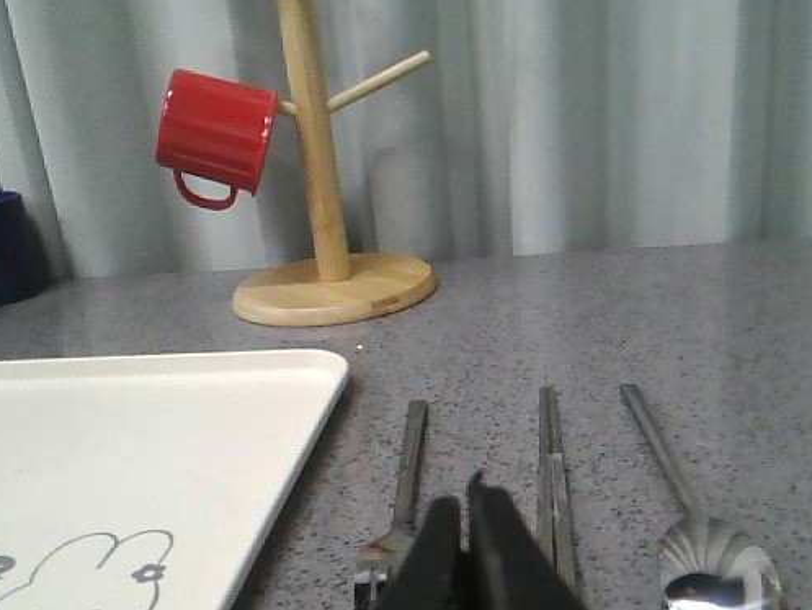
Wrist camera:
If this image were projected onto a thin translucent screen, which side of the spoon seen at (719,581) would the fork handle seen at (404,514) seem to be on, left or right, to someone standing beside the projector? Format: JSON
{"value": "left"}
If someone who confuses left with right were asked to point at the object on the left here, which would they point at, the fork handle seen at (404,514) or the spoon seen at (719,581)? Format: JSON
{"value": "the spoon"}
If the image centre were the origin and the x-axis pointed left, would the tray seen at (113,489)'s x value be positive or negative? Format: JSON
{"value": "positive"}
